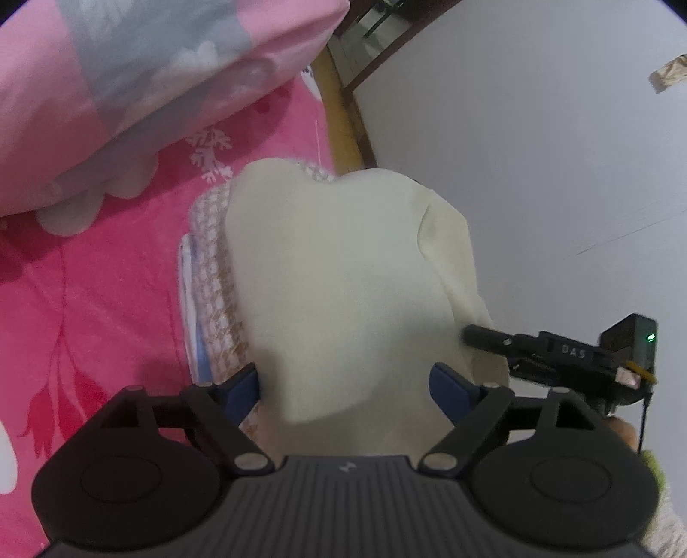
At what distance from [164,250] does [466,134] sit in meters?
1.105

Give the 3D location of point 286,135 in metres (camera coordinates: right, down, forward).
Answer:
(-0.103, -0.273, 0.495)

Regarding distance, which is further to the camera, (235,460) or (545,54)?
(545,54)

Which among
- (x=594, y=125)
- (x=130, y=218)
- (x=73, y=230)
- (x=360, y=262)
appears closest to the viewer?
(x=360, y=262)

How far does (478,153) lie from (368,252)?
1.042 meters

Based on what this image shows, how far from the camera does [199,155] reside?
1.252 feet

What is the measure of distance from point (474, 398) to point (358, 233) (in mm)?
133

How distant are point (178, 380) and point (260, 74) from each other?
0.325 m

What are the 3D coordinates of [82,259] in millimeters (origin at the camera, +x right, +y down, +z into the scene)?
(-286, -40, 260)

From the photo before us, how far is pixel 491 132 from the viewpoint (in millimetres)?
951

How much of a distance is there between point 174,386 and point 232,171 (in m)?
0.294

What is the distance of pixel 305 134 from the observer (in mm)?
532

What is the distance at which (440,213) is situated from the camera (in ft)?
0.885

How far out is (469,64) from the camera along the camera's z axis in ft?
3.132

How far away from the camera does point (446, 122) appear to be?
1084 millimetres

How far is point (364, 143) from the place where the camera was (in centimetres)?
142.6

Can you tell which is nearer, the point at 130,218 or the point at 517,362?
the point at 517,362

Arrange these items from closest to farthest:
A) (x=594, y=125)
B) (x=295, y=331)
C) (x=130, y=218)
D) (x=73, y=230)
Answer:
(x=295, y=331)
(x=73, y=230)
(x=130, y=218)
(x=594, y=125)

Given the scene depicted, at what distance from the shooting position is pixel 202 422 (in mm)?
76

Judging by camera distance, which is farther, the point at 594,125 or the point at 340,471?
the point at 594,125

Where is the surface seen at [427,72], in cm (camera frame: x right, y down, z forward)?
(35.0, -95.8, 110.7)

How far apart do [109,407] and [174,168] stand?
14.90 inches

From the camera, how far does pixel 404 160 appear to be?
1.270 m
